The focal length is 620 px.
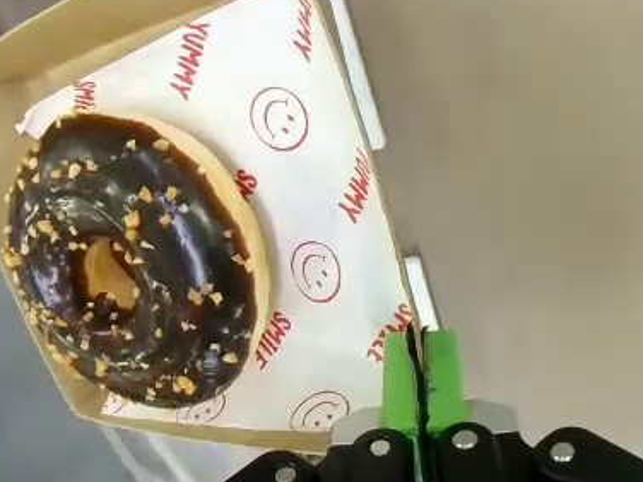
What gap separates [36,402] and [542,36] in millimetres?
1849

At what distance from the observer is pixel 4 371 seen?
1737 mm

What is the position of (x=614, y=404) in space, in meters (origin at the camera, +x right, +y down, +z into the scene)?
(0.304, 0.176, 0.587)

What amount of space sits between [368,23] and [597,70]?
18.5 cm

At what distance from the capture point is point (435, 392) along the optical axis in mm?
123

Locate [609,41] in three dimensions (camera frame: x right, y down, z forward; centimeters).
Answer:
(22.4, -15.3, 42.8)

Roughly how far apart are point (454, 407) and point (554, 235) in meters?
0.427

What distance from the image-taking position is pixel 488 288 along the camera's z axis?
53.2 centimetres

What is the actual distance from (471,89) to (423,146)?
2.29 inches

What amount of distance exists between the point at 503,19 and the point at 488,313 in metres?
0.259

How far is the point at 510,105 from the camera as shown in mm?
458

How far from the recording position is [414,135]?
0.473 meters

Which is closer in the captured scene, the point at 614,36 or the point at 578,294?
the point at 614,36

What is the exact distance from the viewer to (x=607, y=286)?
52.2 cm

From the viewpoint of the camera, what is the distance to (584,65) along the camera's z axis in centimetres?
44.0

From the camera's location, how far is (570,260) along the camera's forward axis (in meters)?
0.516

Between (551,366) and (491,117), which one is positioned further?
(551,366)

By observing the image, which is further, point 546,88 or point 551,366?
point 551,366

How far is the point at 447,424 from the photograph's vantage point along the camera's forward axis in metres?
0.114

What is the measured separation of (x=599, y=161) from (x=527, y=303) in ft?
0.475

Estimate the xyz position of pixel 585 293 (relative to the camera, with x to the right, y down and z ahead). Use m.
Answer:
(0.240, 0.050, 0.530)
